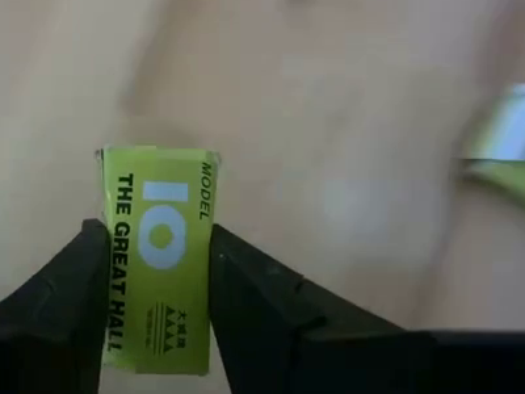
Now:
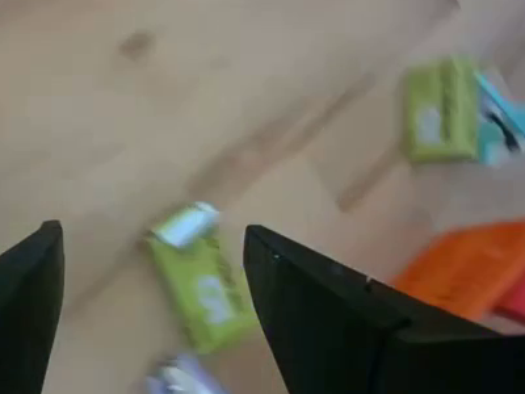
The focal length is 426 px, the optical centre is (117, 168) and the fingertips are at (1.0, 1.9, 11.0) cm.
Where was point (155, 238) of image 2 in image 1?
[483, 162]
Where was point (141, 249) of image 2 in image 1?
[470, 182]
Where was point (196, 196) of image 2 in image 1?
[502, 83]
